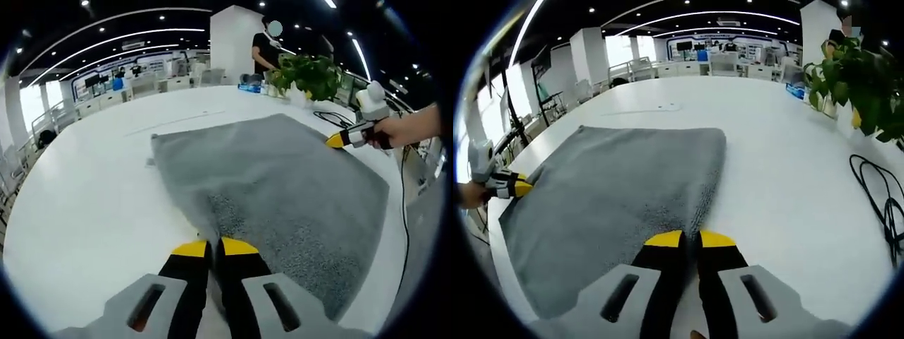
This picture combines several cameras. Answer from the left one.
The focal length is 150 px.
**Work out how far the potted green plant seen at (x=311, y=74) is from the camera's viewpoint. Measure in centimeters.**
46.6 cm

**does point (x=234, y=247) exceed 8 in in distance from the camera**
no

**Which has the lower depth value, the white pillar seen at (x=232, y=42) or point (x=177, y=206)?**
point (x=177, y=206)

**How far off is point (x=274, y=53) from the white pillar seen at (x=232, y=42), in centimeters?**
184.3 cm

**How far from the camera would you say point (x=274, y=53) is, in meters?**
1.143 m

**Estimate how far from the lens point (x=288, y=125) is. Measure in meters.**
0.329 m

